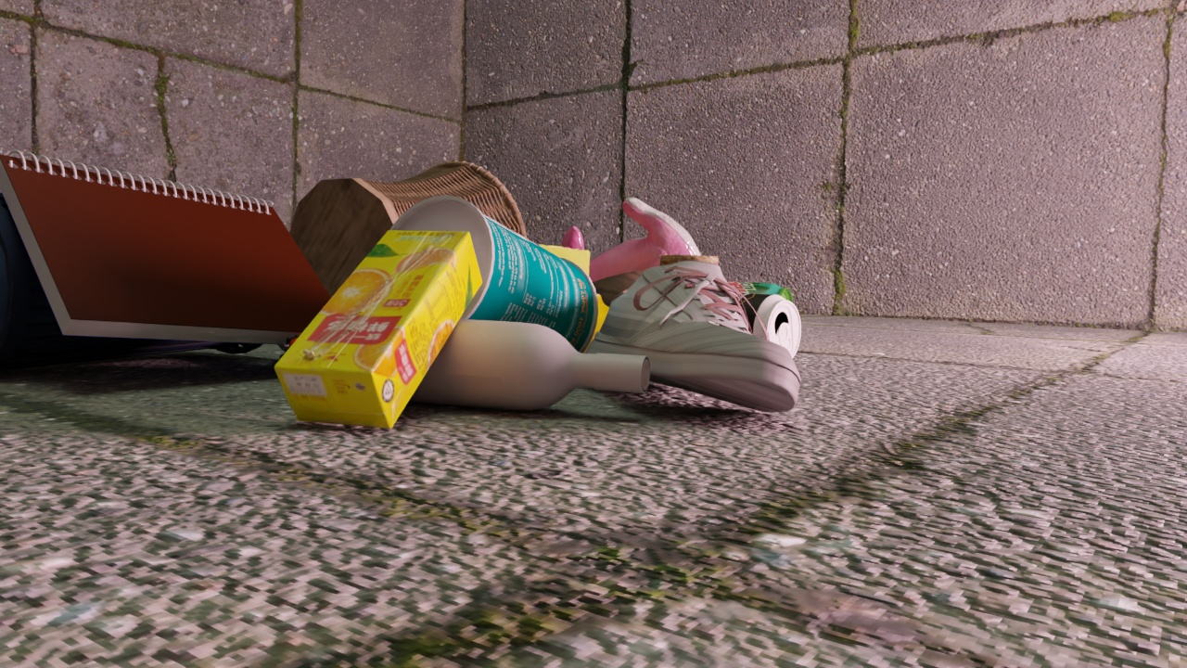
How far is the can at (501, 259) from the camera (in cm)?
62.3
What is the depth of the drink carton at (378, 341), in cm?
47.3
